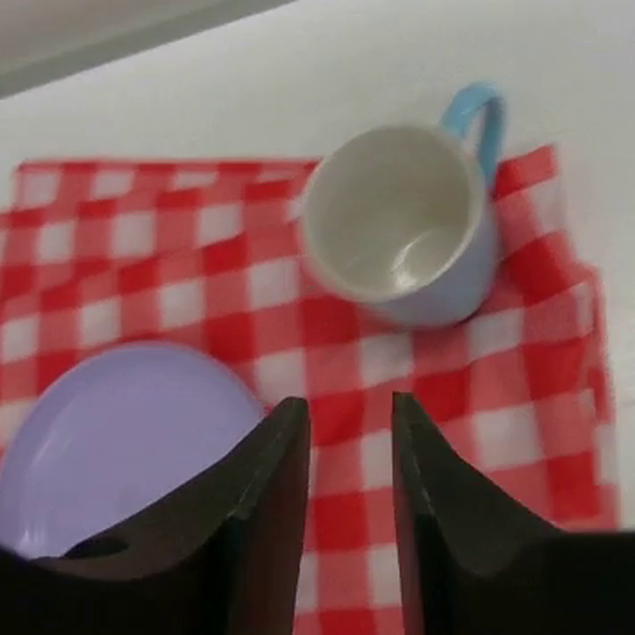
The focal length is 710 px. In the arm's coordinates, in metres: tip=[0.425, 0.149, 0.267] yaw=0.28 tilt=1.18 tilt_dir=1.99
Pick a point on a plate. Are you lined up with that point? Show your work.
Plate: at (143, 416)
Spot straight below the gripper: (512, 475)
Offset right in the image ≈ -0.218 m
Offset up in the image ≈ 0.040 m
Image right, in the arm's axes = (cos(yaw), sin(yaw)) = (cos(0.28), sin(0.28)) = (0.961, 0.276)
Image up, in the arm's axes = (-sin(yaw), cos(yaw)) = (-0.276, 0.961)
Move = offset right · image right + offset up · image up = -0.218 · (0.961, 0.276) + 0.040 · (-0.276, 0.961) = (-0.221, -0.022) m
New position = tip + move = (0.425, 0.149) + (-0.221, -0.022) = (0.204, 0.127) m
Distance to move = √((-0.221)² + (-0.022)²) = 0.222 m
Lined up (within 0.02 m)? 0.222 ≥ 0.02, so no
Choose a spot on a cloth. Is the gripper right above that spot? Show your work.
Cloth: at (511, 380)
Spot straight below the gripper: (512, 475)
Offset right in the image ≈ 0.007 m
Offset up in the image ≈ 0.044 m
Image right, in the arm's axes = (cos(yaw), sin(yaw)) = (cos(0.28), sin(0.28)) = (0.961, 0.276)
Image up, in the arm's axes = (-sin(yaw), cos(yaw)) = (-0.276, 0.961)
Move = offset right · image right + offset up · image up = 0.007 · (0.961, 0.276) + 0.044 · (-0.276, 0.961) = (-0.005, 0.044) m
New position = tip + move = (0.425, 0.149) + (-0.005, 0.044) = (0.420, 0.193) m
Distance to move = √((-0.005)² + 0.044²) = 0.044 m
Lined up (within 0.02 m)? 0.044 ≥ 0.02, so no
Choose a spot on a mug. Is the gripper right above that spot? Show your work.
Mug: at (396, 211)
Spot straight below the gripper: (512, 475)
Offset right in the image ≈ -0.039 m
Offset up in the image ≈ 0.127 m
Image right, in the arm's axes = (cos(yaw), sin(yaw)) = (cos(0.28), sin(0.28)) = (0.961, 0.276)
Image up, in the arm's axes = (-sin(yaw), cos(yaw)) = (-0.276, 0.961)
Move = offset right · image right + offset up · image up = -0.039 · (0.961, 0.276) + 0.127 · (-0.276, 0.961) = (-0.073, 0.111) m
New position = tip + move = (0.425, 0.149) + (-0.073, 0.111) = (0.352, 0.260) m
Distance to move = √((-0.073)² + 0.111²) = 0.133 m
Lined up (within 0.02 m)? 0.133 ≥ 0.02, so no
